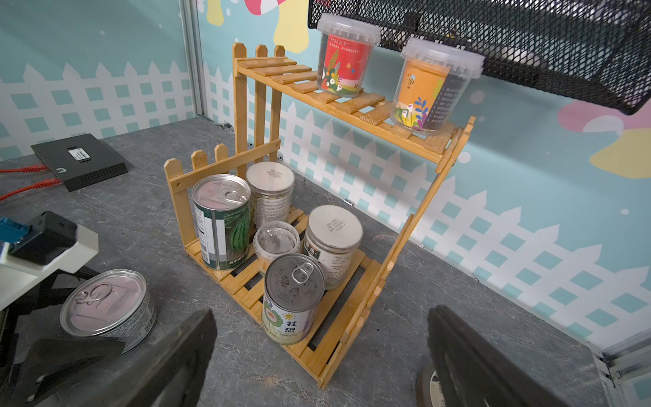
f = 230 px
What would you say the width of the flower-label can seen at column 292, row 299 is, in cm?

About 6.6 cm

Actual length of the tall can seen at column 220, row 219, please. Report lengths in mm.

About 139 mm

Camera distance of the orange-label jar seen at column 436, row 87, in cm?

About 19.3 cm

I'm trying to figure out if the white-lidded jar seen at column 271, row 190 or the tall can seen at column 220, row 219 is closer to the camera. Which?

The tall can

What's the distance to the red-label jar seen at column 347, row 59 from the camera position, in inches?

About 9.6 in

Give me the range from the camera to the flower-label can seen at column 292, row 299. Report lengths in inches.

About 10.4 in

